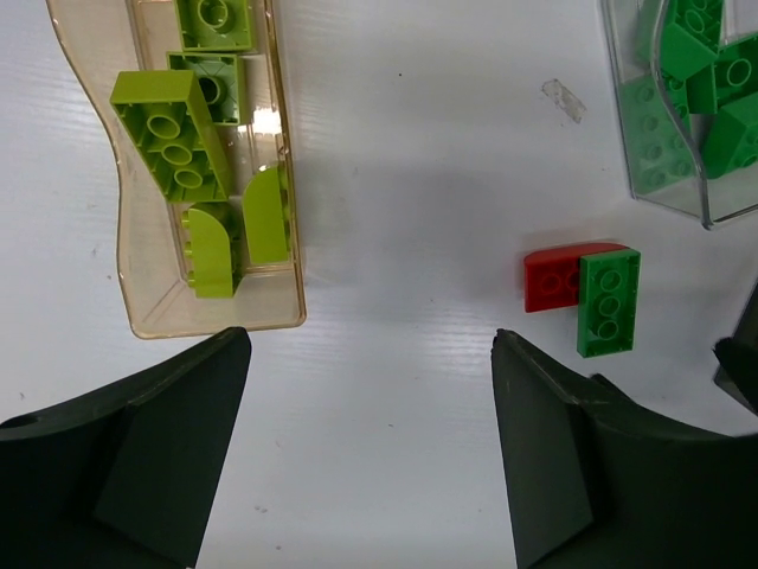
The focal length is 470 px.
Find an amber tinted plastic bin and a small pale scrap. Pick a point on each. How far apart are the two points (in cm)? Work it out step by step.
Amber tinted plastic bin: at (109, 36), depth ~ 22.6 cm
Small pale scrap: at (566, 101), depth ~ 25.8 cm
Offset across the image ~ 23.8 cm
Depth offset = 25.8 - 22.6 = 3.2 cm
Straight-line distance = sqrt(offset across the image**2 + depth offset**2) = sqrt(23.8**2 + 3.2**2) = 24.0 cm
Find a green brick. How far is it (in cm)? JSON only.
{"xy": [609, 285], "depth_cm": 27.2}
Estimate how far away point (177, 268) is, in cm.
26.8
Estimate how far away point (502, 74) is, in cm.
25.0
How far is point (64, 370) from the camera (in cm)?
28.5
